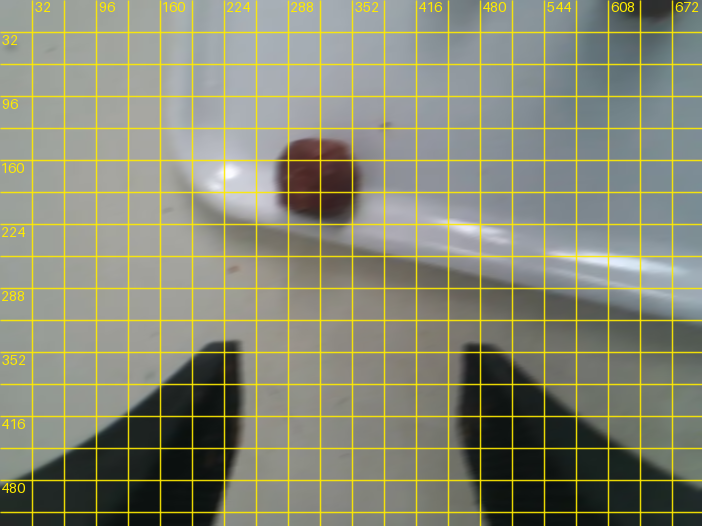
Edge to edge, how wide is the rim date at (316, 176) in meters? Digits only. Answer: 0.027
